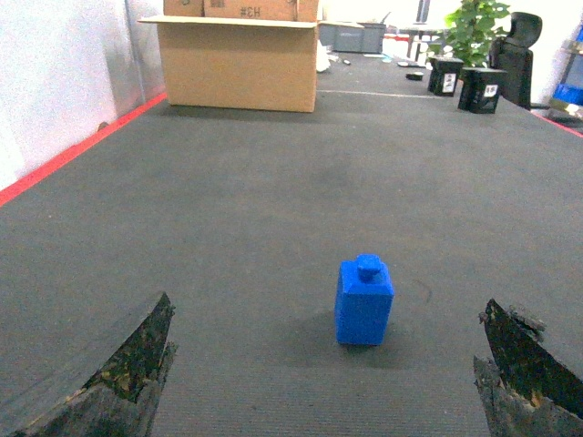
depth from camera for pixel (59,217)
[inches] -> 22.1 inches from the camera.
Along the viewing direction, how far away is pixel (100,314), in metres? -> About 0.391 metres from the camera.
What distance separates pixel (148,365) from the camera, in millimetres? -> Roughly 85 millimetres.
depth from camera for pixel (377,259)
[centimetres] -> 33.8 centimetres from the camera.
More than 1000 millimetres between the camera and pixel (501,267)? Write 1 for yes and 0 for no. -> 0
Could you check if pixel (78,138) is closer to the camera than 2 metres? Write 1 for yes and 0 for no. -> 1
